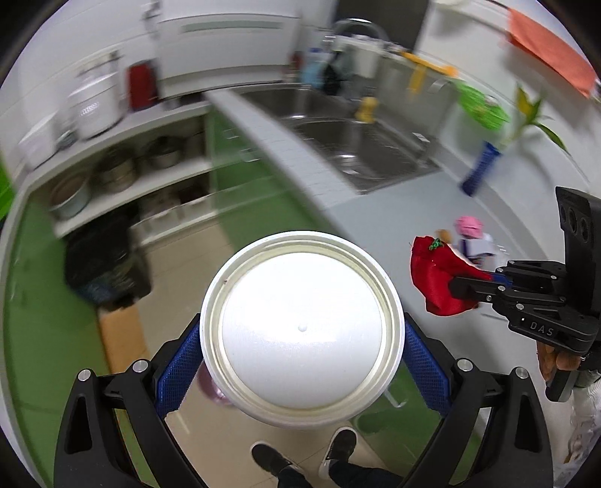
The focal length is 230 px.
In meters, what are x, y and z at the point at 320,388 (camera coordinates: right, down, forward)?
(0.008, 0.062, 0.093)

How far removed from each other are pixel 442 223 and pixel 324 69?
830 mm

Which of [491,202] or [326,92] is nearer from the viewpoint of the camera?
[491,202]

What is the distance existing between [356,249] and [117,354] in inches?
51.32

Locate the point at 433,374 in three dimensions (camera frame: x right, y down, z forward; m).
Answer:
(0.049, 0.046, 0.068)

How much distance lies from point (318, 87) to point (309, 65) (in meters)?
0.142

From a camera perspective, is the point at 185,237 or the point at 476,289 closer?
the point at 476,289

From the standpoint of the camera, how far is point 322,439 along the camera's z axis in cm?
78.5

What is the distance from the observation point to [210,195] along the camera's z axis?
119.6 cm

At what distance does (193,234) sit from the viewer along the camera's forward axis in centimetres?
130.6

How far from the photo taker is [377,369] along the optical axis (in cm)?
9.6

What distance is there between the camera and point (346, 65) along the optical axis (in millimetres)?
667

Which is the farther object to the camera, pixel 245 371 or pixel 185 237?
pixel 185 237

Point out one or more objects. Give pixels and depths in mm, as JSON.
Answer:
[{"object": "steel sink", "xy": [349, 139], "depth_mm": 721}, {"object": "round white lid", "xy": [302, 327], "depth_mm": 105}]

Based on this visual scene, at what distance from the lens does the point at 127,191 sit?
87.9 centimetres

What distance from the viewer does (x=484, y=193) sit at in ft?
1.770

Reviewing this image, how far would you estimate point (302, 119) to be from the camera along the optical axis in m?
0.630

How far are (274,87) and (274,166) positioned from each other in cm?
65.5
